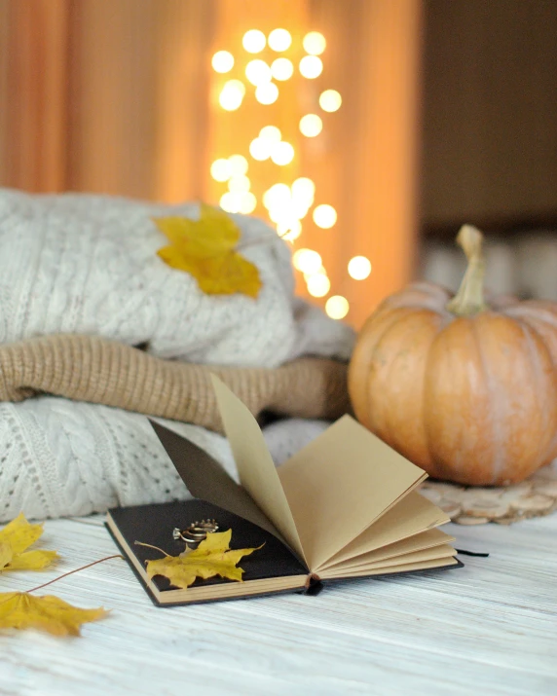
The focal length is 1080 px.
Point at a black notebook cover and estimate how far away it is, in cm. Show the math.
Location: (181, 518)
Edge pixels: (107, 526), (306, 568)
Apparent size = √((306 − 107)² + (568 − 526)²) = 203 px
Actual size ≈ 13.5 cm
Distance from the camera = focal length × actual size / apparent size = 1080 × 13.5 / 203 = 71.8 cm
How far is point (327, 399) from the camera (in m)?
0.99
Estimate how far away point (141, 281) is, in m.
0.88
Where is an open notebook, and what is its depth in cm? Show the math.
Location: (291, 511)
Edge pixels: (110, 511), (440, 511)
Apparent size = 440 − 110 = 330 px
Actual size ≈ 21.4 cm
Distance from the camera = focal length × actual size / apparent size = 1080 × 21.4 / 330 = 70.0 cm
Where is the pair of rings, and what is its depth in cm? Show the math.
Location: (196, 531)
Edge pixels: (172, 537), (217, 525)
Apparent size = √((217 − 172)² + (537 − 525)²) = 47 px
Actual size ≈ 3.0 cm
Distance from the camera = focal length × actual size / apparent size = 1080 × 3.0 / 47 = 68.9 cm
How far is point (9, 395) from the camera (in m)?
0.78
